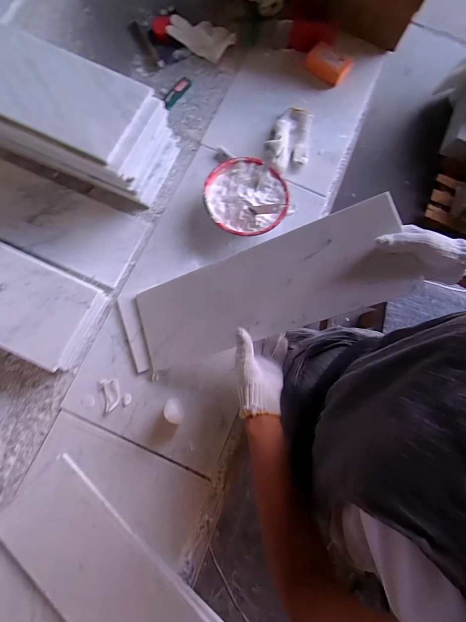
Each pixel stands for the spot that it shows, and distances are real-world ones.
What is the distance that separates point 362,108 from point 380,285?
50.6 cm

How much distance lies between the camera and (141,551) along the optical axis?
0.500 m

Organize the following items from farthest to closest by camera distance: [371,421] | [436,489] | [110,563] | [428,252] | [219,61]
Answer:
1. [219,61]
2. [110,563]
3. [428,252]
4. [371,421]
5. [436,489]

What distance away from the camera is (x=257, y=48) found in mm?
677

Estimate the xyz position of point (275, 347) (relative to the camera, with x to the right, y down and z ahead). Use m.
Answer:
(0.072, 0.063, 0.501)

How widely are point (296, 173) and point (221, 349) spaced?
41.6cm

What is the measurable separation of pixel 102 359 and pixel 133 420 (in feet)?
0.420

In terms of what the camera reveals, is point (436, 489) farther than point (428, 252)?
No

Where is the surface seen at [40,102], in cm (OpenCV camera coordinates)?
(-31.2, -33.8, 47.8)

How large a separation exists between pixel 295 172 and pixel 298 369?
428 mm

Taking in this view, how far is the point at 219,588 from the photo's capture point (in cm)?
119.9

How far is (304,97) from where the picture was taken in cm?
67.9

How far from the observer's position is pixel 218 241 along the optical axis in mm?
616

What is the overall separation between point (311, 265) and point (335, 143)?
384 millimetres

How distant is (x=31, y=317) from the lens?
1.656ft

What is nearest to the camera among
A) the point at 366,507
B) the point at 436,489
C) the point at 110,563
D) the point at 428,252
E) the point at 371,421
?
the point at 436,489

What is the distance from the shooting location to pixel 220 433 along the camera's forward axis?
54.8cm

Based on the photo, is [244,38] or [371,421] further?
[244,38]

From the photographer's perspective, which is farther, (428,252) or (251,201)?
(251,201)

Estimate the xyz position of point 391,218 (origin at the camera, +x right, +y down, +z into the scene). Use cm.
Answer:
(23.1, -13.5, 42.9)

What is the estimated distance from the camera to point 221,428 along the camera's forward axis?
550mm

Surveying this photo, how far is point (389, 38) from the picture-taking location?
690 millimetres

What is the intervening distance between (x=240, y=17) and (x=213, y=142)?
0.353 m
